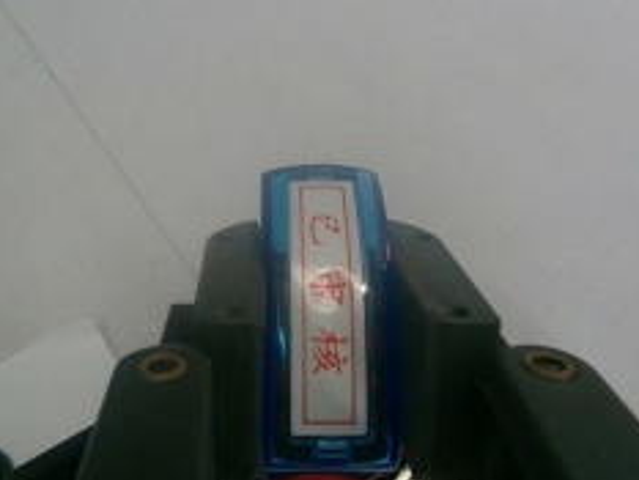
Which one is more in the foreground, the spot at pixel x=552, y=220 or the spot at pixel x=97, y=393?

Looks like the spot at pixel x=97, y=393.

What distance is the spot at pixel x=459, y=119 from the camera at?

About 8.2 in.

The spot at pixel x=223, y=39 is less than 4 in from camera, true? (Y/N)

N

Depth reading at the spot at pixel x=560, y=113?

It's 8.4 in away.

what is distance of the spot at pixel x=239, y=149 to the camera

Roughly 7.7 in from the viewpoint.

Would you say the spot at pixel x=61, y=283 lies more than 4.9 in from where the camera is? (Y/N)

Y

